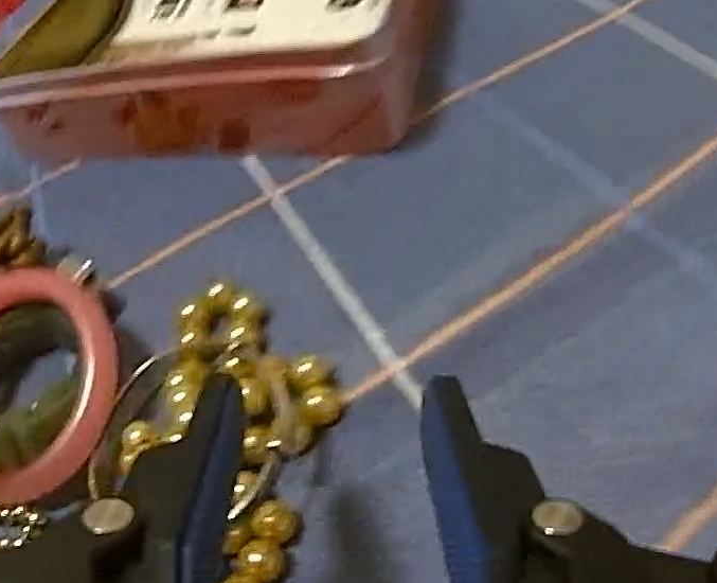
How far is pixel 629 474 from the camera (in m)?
0.144

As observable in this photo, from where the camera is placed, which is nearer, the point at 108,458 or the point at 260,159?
the point at 108,458

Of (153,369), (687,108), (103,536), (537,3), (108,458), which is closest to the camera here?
(103,536)

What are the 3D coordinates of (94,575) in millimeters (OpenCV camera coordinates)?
(-31, 35, 69)

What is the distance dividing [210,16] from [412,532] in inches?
11.84

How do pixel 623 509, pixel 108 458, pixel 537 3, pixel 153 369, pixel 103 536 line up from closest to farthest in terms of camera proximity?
pixel 103 536 → pixel 623 509 → pixel 108 458 → pixel 153 369 → pixel 537 3

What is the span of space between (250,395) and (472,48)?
18.7cm

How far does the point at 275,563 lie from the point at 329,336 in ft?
0.239

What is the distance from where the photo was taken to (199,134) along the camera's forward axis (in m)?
0.252

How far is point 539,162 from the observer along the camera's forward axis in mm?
222

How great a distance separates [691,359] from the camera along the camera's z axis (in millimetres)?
159

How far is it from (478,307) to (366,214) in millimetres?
56

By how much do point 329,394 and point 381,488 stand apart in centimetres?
3.1

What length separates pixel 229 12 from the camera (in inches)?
13.24

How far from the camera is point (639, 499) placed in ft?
0.456

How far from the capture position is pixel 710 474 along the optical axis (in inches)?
5.41

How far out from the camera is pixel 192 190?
0.822 feet

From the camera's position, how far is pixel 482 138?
0.235m

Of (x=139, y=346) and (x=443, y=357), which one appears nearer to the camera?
(x=443, y=357)

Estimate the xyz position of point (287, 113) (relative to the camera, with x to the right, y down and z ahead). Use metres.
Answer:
(-0.026, -0.065, 0.233)

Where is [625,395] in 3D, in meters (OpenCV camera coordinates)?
(0.070, 0.028, 0.159)

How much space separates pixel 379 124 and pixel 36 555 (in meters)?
0.193

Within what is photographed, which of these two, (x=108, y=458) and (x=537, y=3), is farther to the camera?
(x=537, y=3)
